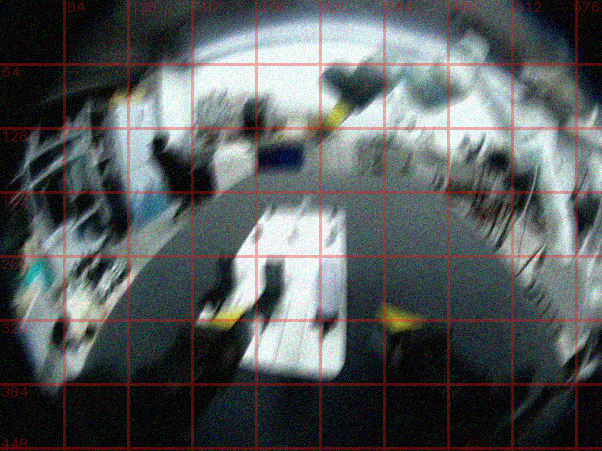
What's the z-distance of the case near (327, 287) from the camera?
16 cm

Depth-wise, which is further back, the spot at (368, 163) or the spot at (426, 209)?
The spot at (368, 163)

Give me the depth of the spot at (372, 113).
243 cm

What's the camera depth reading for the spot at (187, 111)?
259 cm

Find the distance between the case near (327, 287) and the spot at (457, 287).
21 cm

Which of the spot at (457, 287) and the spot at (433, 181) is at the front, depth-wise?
The spot at (457, 287)

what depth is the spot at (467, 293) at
21 cm

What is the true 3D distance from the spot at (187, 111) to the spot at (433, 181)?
432 cm

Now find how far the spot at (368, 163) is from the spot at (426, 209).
202 cm

